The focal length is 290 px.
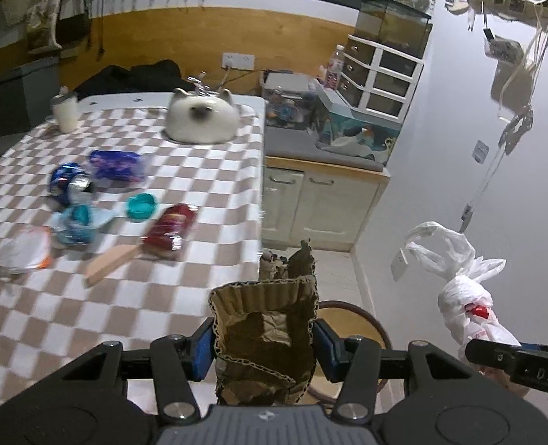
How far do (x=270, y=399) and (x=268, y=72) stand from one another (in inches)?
57.47

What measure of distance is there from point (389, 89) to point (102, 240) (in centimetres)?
105.7

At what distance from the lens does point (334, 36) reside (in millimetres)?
1292

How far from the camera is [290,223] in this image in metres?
1.351

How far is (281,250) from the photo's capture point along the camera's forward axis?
1454 mm

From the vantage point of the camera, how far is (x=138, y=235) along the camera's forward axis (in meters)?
0.392

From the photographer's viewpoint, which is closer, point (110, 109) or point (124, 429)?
point (124, 429)

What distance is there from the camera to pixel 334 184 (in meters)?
1.214

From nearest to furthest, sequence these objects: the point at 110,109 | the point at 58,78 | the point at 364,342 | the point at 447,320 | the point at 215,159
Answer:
the point at 364,342 < the point at 447,320 < the point at 215,159 < the point at 110,109 < the point at 58,78

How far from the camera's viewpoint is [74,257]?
342mm

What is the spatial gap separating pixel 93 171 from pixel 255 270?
1.188ft

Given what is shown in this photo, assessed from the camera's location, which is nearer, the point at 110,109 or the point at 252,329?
the point at 252,329

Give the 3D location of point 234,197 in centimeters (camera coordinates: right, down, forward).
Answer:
(-6.5, -4.2, 48.5)

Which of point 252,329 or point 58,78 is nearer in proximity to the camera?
point 252,329

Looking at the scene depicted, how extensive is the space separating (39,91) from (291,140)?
4.578ft

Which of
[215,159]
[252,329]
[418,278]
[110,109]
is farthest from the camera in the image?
[418,278]

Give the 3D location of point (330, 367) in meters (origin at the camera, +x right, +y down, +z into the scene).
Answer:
(0.021, 0.052, 0.095)

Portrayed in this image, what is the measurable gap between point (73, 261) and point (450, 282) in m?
0.443

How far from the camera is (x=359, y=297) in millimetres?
1297

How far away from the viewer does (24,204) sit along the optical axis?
405 millimetres

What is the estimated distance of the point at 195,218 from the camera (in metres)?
0.433

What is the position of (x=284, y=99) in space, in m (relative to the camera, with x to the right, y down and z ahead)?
(0.047, -0.531, 1.185)

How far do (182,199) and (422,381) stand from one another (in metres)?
0.453
